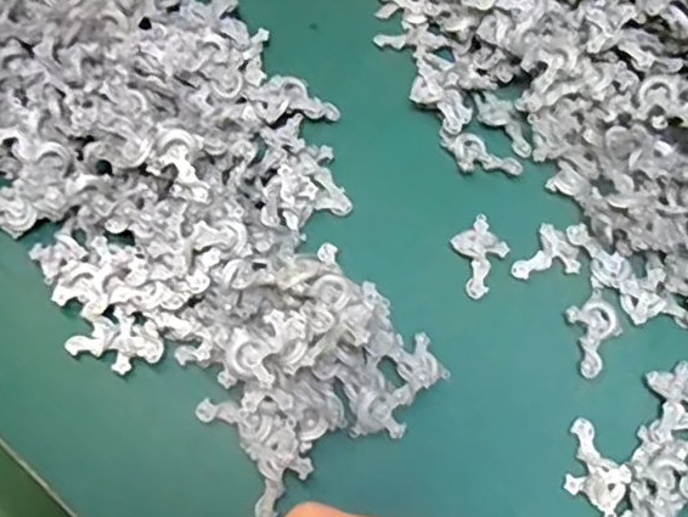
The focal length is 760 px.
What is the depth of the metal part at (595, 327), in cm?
43.0
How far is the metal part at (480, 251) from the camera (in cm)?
45.2
